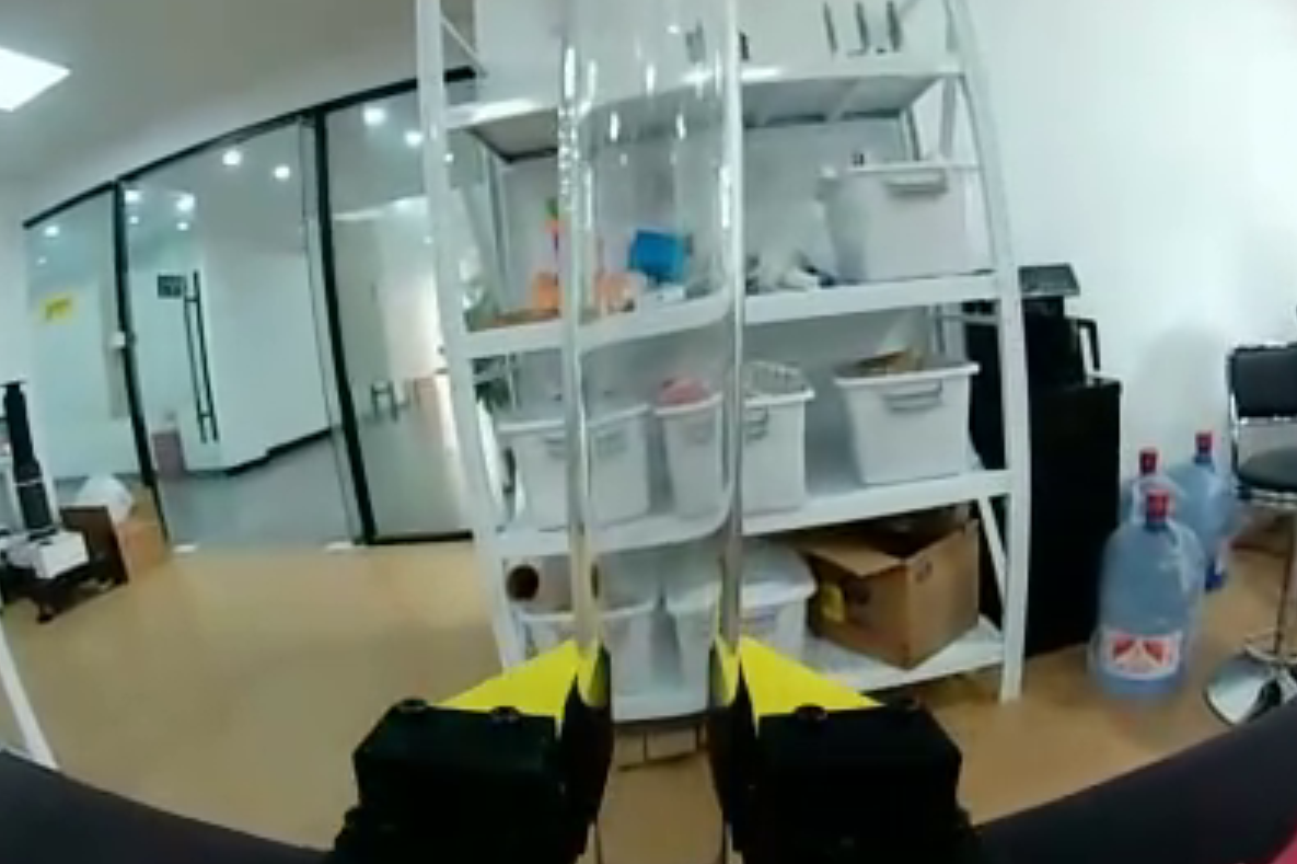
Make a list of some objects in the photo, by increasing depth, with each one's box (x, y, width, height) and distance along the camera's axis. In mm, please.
- blue water jug: [1090, 489, 115, 211]; 1227 mm
- white metal shelf: [466, 273, 529, 85]; 1301 mm
- white plastic storage bin: [824, 161, 154, 122]; 1302 mm
- white metal shelf: [496, 453, 512, 105]; 1354 mm
- white plastic storage bin: [834, 361, 144, 125]; 1359 mm
- cardboard box: [795, 509, 183, 158]; 1370 mm
- white metal shelf: [447, 56, 515, 105]; 1399 mm
- white plastic storage bin: [663, 542, 151, 161]; 1449 mm
- blue water jug: [1166, 430, 72, 161]; 1543 mm
- cardboard box: [62, 503, 109, 78]; 2756 mm

